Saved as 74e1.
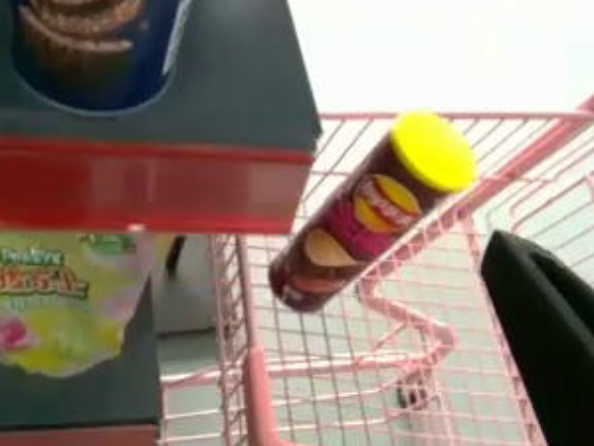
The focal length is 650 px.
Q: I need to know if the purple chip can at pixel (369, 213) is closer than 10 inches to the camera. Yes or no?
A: No
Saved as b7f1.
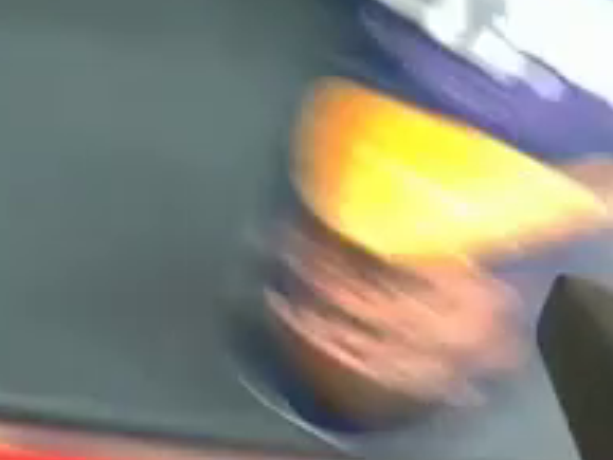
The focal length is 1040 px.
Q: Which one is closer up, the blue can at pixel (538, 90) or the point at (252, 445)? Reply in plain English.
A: Closer: the blue can at pixel (538, 90)
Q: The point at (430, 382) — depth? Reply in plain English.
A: It's roughly 8.9 inches from the lens.
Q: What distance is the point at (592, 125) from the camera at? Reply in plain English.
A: It's about 6.7 inches away.
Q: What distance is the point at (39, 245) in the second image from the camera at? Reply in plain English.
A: It's 10.2 inches away.
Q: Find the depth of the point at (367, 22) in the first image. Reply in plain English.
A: The point at (367, 22) in the first image sits about 79.8 inches away.
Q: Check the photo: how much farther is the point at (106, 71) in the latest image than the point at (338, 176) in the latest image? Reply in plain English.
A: About 4.2 inches.
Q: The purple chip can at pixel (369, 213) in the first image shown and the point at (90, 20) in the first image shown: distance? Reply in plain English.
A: 12.8 inches
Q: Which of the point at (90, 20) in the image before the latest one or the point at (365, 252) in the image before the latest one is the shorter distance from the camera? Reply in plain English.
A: That's the point at (90, 20) in the image before the latest one.
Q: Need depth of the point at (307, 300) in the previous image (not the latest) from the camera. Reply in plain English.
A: Approximately 23.3 inches.
